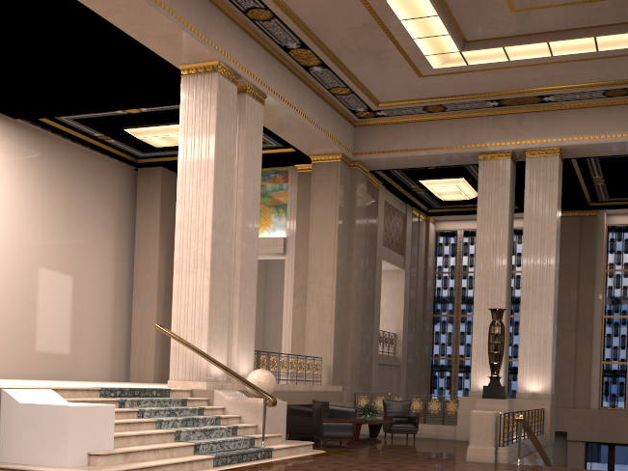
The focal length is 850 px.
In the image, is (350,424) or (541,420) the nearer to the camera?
(350,424)

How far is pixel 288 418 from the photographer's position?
15964mm

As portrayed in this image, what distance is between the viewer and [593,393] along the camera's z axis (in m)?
23.8

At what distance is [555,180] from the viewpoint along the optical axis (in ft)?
61.1

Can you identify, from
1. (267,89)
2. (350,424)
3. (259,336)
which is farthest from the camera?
(259,336)

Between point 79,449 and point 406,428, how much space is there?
9784mm

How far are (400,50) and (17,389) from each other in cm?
994

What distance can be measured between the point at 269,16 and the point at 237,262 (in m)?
4.11

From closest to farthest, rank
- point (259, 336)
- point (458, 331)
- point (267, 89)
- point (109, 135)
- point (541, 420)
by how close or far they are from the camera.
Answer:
point (267, 89), point (541, 420), point (109, 135), point (458, 331), point (259, 336)

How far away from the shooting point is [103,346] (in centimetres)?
2047

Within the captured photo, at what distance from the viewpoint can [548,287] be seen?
1824cm

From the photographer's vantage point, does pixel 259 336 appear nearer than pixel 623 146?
No

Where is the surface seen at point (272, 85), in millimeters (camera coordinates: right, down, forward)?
(-763, -2715, 16305)

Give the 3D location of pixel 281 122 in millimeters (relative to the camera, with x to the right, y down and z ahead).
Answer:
(-658, -2237, 17675)

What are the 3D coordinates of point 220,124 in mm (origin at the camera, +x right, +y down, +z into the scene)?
(-1552, -1816, 14595)

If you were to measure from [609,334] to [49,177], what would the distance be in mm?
15885

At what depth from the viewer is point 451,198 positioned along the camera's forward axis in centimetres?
2368

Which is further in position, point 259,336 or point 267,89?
point 259,336

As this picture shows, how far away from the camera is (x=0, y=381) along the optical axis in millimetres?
13710

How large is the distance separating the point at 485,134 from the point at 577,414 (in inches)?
360

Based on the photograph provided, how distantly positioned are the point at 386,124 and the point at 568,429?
10258 millimetres

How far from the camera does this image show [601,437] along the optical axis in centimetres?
2313

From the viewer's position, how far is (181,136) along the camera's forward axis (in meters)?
14.7
